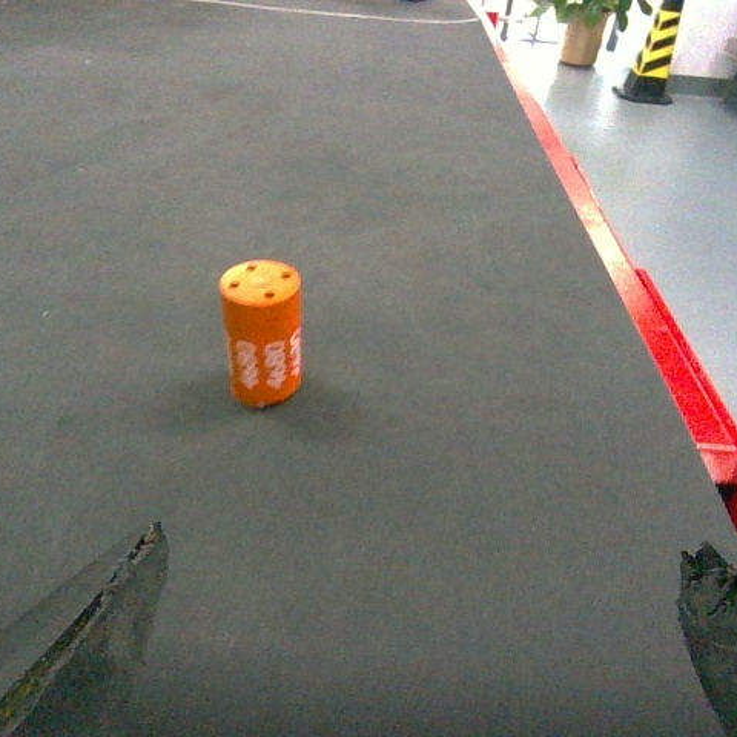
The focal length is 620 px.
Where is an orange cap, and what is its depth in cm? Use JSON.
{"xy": [260, 290], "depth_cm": 33.3}
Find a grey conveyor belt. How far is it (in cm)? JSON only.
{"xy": [430, 545], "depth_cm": 31.4}
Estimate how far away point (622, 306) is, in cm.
50.2
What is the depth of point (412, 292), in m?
0.49
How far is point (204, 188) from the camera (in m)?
0.61
